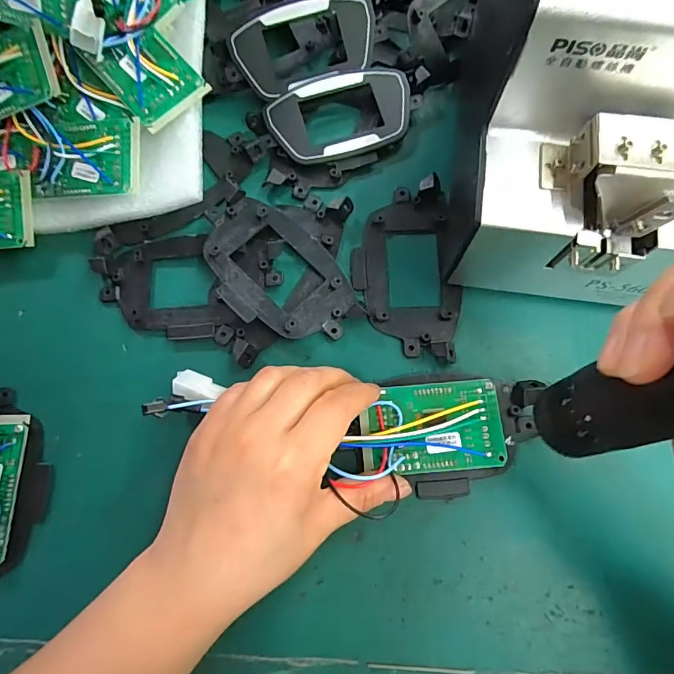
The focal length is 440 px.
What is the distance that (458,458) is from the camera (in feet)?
0.822

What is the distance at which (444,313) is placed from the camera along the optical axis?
27.5cm

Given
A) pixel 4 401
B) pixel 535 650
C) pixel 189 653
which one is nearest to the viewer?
pixel 189 653

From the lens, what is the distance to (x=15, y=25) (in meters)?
0.281

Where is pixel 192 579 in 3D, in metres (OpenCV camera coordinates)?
(-0.063, 0.106, 0.194)

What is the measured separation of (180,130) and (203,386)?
16.7 cm

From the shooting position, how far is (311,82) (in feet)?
1.028

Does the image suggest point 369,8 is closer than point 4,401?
No

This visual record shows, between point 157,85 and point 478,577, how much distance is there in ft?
1.164

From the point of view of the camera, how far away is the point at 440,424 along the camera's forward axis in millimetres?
255

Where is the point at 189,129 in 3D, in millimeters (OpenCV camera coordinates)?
(-96, -135, 286)

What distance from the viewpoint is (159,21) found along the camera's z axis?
0.296 meters

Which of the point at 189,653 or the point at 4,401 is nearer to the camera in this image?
the point at 189,653

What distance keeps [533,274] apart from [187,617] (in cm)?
25.4

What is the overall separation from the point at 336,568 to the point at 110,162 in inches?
11.09

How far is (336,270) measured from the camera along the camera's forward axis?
287 mm

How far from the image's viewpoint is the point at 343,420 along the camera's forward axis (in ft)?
0.719

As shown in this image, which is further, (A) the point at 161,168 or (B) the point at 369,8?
(B) the point at 369,8

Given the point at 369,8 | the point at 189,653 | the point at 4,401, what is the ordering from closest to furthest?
the point at 189,653 → the point at 4,401 → the point at 369,8

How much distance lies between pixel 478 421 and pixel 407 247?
12.1 centimetres

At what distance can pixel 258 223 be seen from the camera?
11.36 inches

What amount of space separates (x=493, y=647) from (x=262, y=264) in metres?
0.251

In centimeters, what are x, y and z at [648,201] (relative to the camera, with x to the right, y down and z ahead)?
(14.2, -6.2, 19.9)
